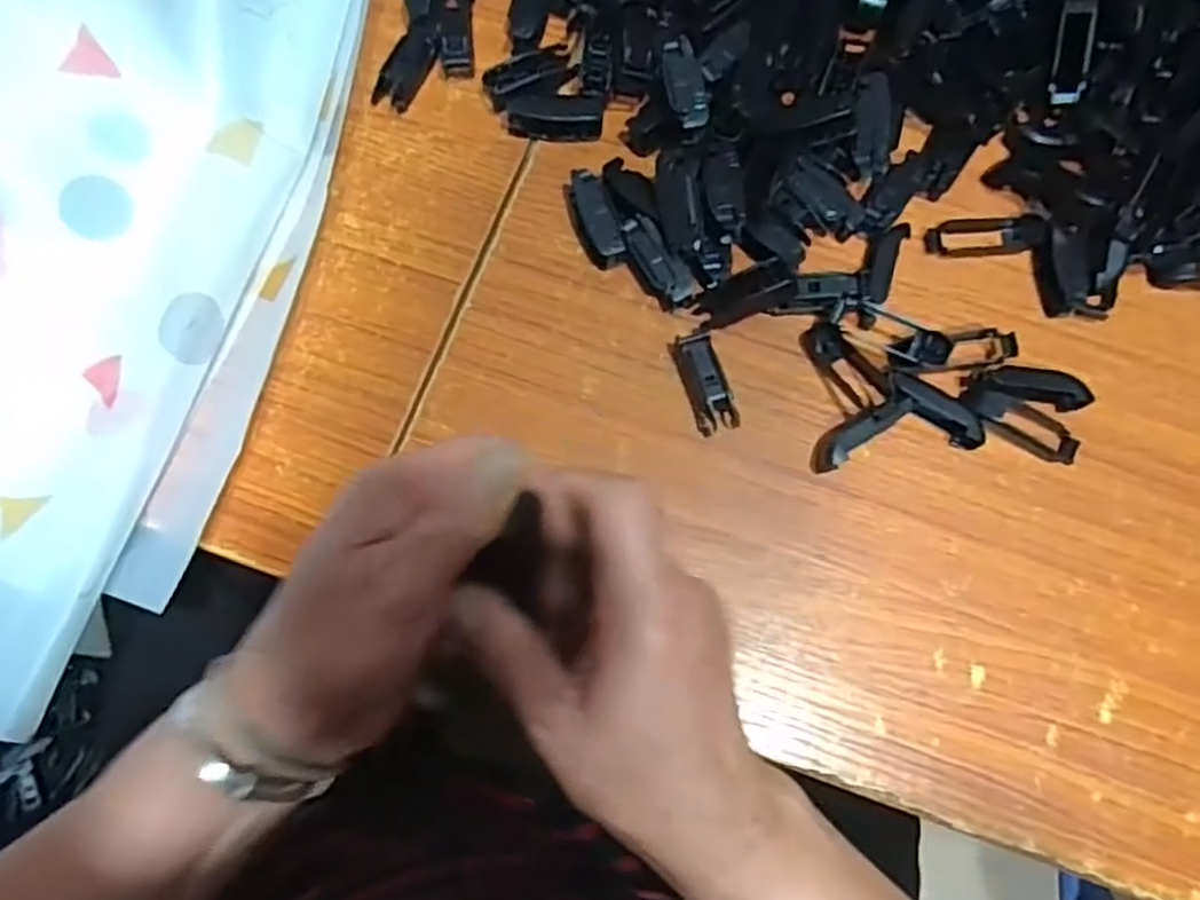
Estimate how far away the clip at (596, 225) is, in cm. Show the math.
Edge pixels: (573, 170), (617, 264)
True size ≈ 5.2 cm
Size in the image = sqrt((617 - 573)^2 + (264 - 170)^2) = 104 px
Focal length ≈ 790 px
Distance from the camera = focal length * true size / size in the image = 790 * 5.2 / 104 = 39.5 cm
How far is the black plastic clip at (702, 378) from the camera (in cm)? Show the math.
Edge pixels: (687, 335), (720, 427)
True size ≈ 4.6 cm
Size in the image = sqrt((720 - 687)^2 + (427 - 335)^2) = 98 px
Distance from the camera = focal length * true size / size in the image = 790 * 4.6 / 98 = 37.1 cm
